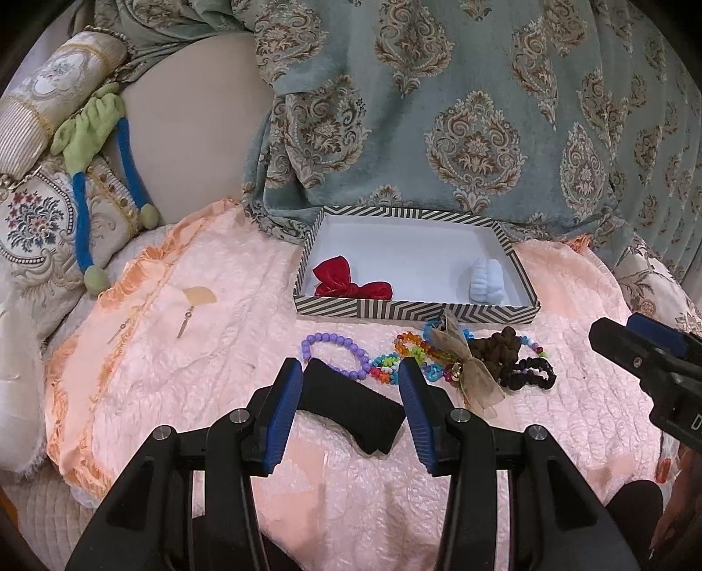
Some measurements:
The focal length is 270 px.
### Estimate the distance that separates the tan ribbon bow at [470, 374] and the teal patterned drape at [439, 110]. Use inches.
18.4 in

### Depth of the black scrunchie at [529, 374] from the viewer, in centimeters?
24.9 cm

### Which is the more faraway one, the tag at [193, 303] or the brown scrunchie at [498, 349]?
the tag

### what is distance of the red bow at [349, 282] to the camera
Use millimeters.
351 mm

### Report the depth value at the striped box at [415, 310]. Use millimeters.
314 mm

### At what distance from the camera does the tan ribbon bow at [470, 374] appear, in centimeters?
24.2 cm

